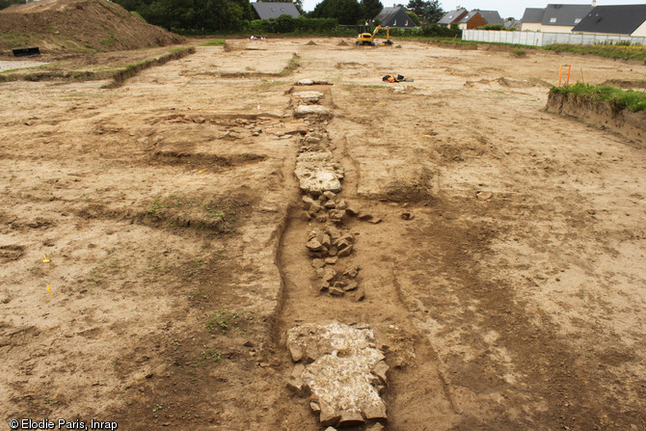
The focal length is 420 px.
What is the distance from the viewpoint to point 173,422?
7.47 ft

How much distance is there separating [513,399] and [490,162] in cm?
456

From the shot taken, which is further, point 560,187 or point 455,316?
point 560,187

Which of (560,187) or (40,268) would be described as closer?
(40,268)

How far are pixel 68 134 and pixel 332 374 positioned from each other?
670cm

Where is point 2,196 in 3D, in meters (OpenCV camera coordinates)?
(-3.71, -0.22, 4.87)

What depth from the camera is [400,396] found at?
2.59 meters

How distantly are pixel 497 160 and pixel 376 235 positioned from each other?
3.14 metres

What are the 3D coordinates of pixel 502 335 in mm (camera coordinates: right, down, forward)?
(1311, 871, 3064)

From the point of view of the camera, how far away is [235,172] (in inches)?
224

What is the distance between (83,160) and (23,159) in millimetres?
874

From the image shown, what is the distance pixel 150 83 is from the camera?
1308 centimetres

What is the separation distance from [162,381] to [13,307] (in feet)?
4.79

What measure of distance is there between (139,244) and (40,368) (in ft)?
5.04

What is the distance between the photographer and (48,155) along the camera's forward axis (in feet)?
20.4

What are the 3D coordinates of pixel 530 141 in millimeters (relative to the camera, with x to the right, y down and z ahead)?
(3704, -1324, 7496)

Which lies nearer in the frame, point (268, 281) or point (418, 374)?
point (418, 374)

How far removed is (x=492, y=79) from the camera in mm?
15117

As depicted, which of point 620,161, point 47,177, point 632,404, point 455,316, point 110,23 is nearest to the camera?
point 632,404

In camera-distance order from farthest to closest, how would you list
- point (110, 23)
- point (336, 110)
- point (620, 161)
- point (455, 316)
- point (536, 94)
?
1. point (110, 23)
2. point (536, 94)
3. point (336, 110)
4. point (620, 161)
5. point (455, 316)

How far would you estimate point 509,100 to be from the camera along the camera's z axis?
1114 centimetres

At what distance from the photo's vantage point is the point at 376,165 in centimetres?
606

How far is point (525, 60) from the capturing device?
23.4 metres
